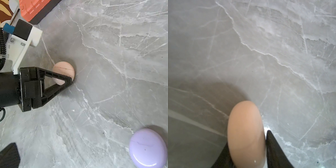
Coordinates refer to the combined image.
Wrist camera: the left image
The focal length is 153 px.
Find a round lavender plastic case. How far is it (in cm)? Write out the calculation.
Location: (148, 150)
Endpoints: (129, 150), (167, 150)
Size in the image = 167 − 129 = 38 px
Physical size ≈ 4.8 cm
Depth = focal length × physical size ÷ size in the image = 153 × 4.8 ÷ 38 = 19.3 cm
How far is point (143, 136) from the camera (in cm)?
20.8
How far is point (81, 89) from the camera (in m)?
0.319
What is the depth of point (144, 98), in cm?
24.5
